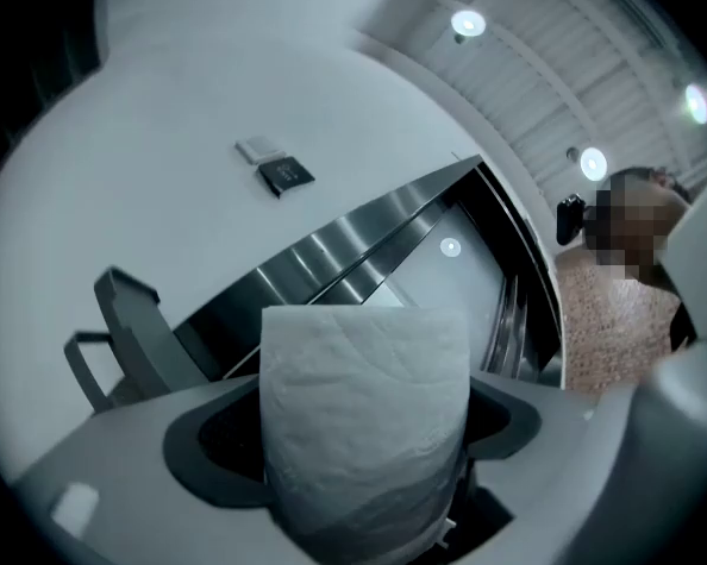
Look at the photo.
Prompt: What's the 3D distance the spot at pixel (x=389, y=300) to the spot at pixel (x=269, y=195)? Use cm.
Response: 44.4 cm

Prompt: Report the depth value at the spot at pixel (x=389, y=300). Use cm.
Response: 57.2 cm

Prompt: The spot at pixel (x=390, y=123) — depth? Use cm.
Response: 64.2 cm

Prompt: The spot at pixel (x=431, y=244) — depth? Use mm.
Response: 767 mm

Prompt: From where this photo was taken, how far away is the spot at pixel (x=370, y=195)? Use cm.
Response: 40.8 cm

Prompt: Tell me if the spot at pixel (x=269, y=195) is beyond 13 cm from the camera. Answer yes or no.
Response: yes

